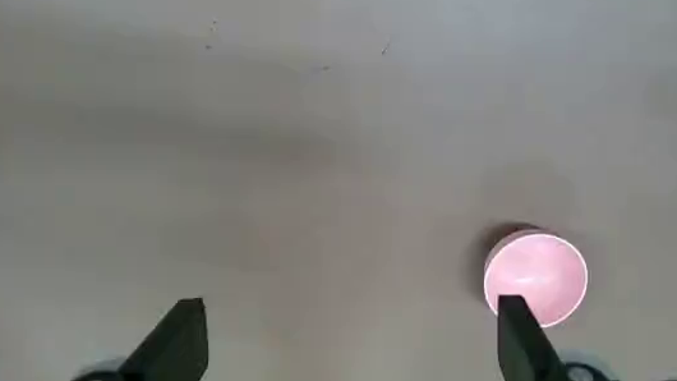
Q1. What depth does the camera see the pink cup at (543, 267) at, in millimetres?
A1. 602

